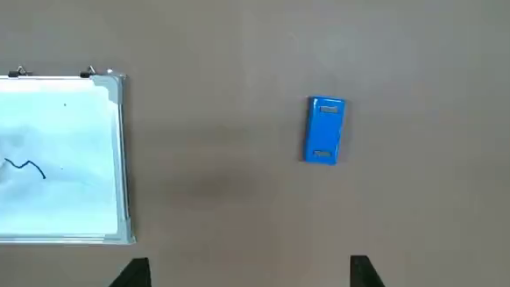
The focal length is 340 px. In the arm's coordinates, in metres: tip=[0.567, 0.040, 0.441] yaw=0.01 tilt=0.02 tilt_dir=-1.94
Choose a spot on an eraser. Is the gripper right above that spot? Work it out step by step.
Eraser: at (325, 131)
Going straight down, the gripper lands at: (269, 137)
Gap right in the picture ≈ 0.091 m
Gap up in the picture ≈ 0.013 m
Picture right, in the arm's axes = (cos(yaw), sin(yaw)) = (cos(0.01), sin(0.01)) = (1.000, 0.010)
Picture up, in the arm's axes = (-sin(yaw), cos(yaw)) = (-0.010, 1.000)
Move = gap right * picture right + gap up * picture up = 0.091 * (1.000, 0.010) + 0.013 * (-0.010, 1.000) = (0.091, 0.014) m
New position = tip + move = (0.567, 0.040) + (0.091, 0.014) = (0.658, 0.054) m
Distance to move = sqrt(0.091^2 + 0.014^2) = 0.092 m
Lined up (within 0.02 m)? 0.092 >= 0.02, so no
